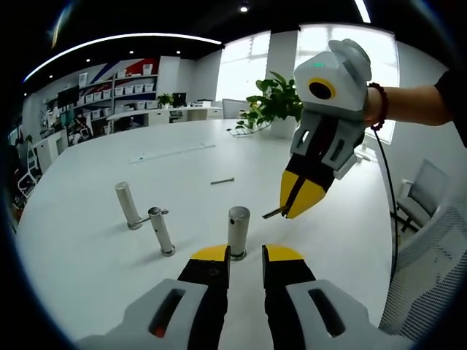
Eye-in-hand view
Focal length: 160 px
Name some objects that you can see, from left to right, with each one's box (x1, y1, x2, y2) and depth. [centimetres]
silver metal cylinder: [115, 182, 142, 230]; 16.7 cm
white storage bin: [125, 85, 134, 95]; 319.7 cm
white storage bin: [143, 64, 153, 75]; 331.9 cm
white storage bin: [144, 83, 154, 92]; 366.6 cm
silver metal cylinder: [148, 207, 175, 257]; 12.2 cm
green potted plant: [157, 93, 174, 109]; 269.4 cm
silver metal cylinder: [228, 206, 250, 260]; 13.4 cm
green potted plant: [234, 71, 303, 139]; 68.1 cm

